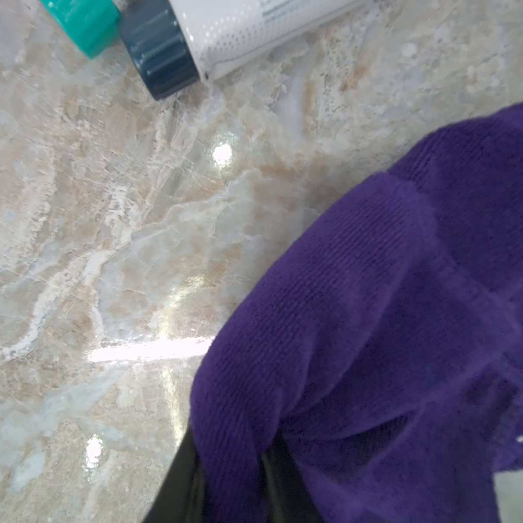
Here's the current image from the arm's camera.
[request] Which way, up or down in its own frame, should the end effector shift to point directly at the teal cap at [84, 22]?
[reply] up
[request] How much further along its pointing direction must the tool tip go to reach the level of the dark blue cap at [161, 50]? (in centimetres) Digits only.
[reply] 5.4
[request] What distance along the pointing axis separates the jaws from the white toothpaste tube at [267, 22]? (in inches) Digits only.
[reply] 2.5
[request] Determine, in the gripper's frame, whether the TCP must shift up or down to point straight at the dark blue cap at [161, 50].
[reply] up
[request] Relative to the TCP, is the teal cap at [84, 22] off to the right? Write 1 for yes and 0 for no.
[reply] 0
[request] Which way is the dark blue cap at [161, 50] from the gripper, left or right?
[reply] left
